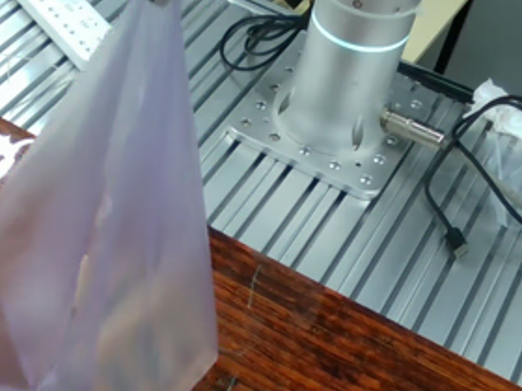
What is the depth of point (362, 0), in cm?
96.6
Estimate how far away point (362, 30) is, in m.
0.995
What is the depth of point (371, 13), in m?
0.976
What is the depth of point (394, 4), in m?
0.967
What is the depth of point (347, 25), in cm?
99.6
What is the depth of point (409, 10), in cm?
98.5
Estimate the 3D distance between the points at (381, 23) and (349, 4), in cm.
4.3
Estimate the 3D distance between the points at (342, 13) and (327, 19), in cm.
2.6
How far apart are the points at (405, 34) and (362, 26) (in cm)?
6.4
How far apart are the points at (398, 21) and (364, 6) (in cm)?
4.8
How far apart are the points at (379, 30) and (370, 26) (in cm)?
1.3
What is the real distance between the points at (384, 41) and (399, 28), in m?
0.022
